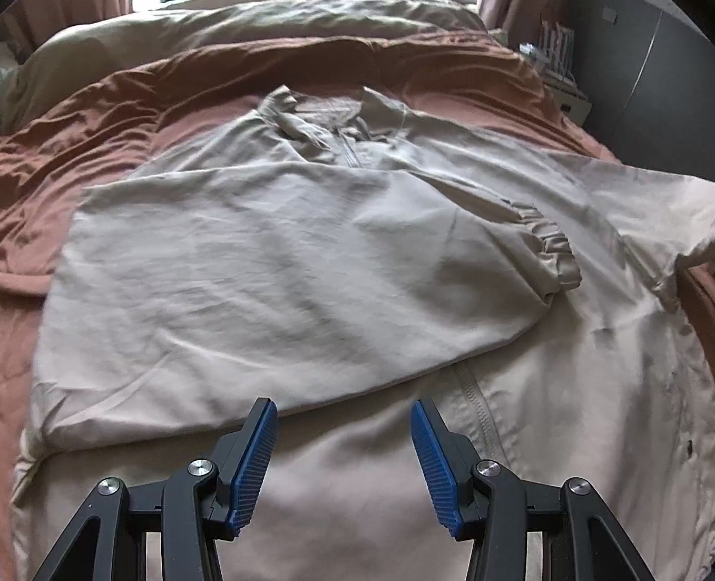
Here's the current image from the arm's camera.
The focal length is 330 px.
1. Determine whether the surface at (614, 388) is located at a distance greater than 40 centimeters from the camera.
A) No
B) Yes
A
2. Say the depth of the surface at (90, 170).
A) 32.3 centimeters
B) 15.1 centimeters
A
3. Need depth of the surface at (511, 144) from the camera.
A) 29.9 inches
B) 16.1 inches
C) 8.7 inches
B
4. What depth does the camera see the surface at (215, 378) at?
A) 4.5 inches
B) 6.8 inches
B
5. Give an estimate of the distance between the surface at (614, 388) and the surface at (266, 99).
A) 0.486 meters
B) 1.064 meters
A
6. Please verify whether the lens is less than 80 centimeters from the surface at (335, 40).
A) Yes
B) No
A
